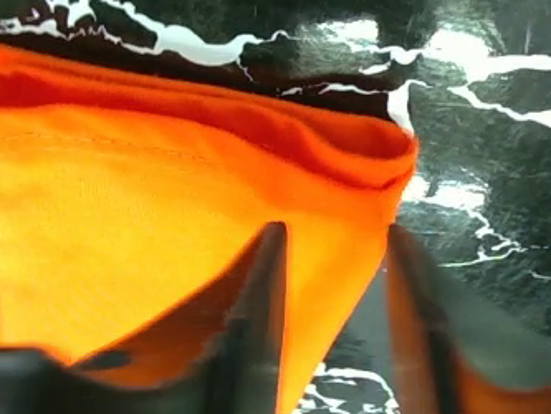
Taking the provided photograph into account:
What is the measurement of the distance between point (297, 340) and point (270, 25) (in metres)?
0.101

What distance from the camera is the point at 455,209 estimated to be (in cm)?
17.4

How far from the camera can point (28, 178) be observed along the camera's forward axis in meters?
0.169

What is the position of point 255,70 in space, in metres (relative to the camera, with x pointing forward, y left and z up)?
(0.146, 0.004, 0.031)

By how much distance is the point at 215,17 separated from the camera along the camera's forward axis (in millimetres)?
138

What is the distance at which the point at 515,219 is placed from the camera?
17.5 cm

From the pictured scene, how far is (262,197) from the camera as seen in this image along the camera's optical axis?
162mm

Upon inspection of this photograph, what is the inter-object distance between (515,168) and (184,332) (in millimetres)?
106

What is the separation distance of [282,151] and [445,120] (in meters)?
0.040

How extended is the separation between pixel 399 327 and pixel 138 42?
83mm

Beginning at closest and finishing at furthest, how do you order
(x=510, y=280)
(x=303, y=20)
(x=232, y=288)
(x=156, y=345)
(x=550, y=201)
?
(x=156, y=345), (x=232, y=288), (x=303, y=20), (x=550, y=201), (x=510, y=280)

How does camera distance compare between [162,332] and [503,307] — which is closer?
[162,332]

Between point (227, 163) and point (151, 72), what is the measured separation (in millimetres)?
27

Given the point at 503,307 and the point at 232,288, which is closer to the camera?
the point at 232,288

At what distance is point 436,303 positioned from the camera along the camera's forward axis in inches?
3.76

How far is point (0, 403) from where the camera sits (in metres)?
0.035

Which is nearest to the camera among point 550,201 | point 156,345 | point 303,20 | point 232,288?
point 156,345

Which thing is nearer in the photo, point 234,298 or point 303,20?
point 234,298

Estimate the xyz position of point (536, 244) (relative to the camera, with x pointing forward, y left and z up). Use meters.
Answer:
(0.181, -0.075, -0.011)

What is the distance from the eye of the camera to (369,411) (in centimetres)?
25.6

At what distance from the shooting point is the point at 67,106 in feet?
0.496

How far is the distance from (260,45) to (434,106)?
0.142ft

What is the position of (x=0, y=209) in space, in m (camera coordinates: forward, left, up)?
(0.179, 0.072, 0.000)
